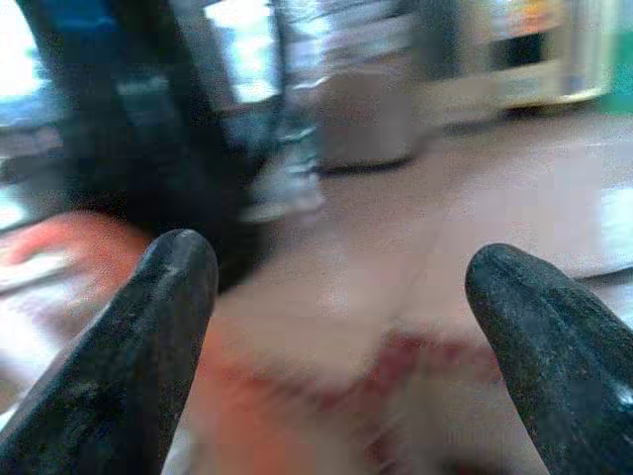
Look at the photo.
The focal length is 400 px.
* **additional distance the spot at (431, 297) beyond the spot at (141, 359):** 0.178 m
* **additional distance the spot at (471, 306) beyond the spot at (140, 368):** 0.041 m
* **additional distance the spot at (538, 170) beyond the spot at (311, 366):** 0.146 m
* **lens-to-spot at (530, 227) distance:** 0.280 m
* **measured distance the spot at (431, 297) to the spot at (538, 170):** 0.202 m
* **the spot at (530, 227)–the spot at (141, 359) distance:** 0.283 m
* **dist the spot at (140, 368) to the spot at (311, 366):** 0.161 m
